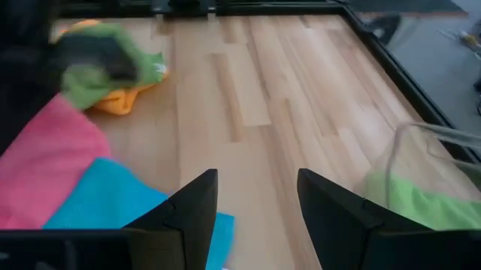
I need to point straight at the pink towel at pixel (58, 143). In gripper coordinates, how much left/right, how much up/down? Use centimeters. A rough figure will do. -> The gripper should go 21 cm left and 5 cm down.
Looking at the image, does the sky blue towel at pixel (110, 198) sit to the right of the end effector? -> No.
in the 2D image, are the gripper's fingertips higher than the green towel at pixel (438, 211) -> Yes.
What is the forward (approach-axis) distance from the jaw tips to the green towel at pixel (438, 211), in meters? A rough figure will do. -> That'd be 0.12 m.
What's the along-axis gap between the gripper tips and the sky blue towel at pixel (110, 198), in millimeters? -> That'd be 110 mm.
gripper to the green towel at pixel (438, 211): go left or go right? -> It's right for the green towel at pixel (438, 211).
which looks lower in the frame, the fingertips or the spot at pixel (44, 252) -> In the frame, the spot at pixel (44, 252) appears lower than the fingertips.
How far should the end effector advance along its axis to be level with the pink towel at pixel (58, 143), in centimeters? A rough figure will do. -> I'd say 15 cm.
